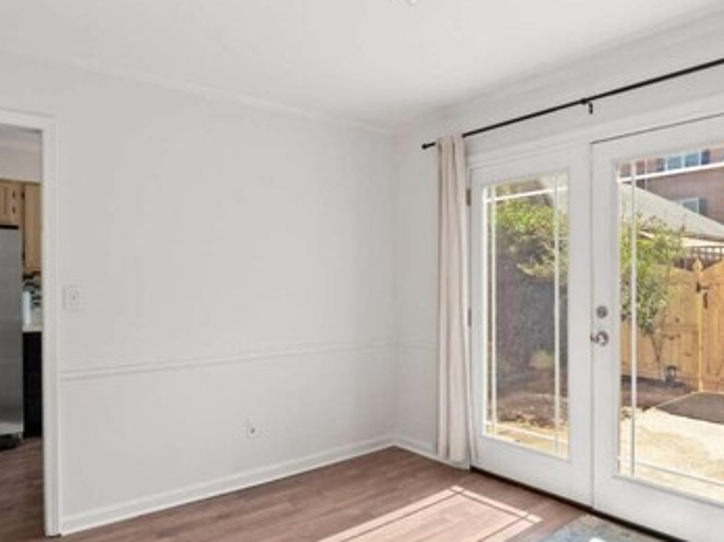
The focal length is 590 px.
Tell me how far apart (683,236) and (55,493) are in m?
3.50

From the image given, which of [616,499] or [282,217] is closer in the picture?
[616,499]

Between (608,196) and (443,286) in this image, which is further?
(443,286)

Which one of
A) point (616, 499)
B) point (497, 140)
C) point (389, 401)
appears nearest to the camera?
point (616, 499)

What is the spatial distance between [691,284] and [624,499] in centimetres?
121

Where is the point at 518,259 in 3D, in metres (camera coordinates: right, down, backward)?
(1.02, -0.07, -3.70)

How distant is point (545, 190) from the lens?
11.5 feet

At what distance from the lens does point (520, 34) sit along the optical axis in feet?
9.48

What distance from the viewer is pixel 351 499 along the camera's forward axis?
354 centimetres

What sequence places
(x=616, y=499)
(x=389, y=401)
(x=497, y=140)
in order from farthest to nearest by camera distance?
(x=389, y=401) → (x=497, y=140) → (x=616, y=499)

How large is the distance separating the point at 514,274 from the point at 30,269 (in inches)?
171

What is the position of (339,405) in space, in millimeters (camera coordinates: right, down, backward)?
(-152, 998, -4343)

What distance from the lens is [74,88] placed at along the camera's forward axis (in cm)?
335

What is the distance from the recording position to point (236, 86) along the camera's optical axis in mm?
3745

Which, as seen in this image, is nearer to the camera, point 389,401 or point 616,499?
point 616,499

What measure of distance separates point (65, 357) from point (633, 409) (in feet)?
10.00

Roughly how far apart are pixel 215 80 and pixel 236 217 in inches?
33.1

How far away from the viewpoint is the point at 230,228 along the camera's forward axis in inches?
152

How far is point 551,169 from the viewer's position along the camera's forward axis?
343cm

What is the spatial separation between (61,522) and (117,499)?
0.29 metres

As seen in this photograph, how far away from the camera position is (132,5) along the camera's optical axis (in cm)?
273

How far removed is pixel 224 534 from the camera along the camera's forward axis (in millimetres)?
3140

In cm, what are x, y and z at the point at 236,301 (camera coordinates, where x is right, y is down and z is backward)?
(-79, 20, -390)
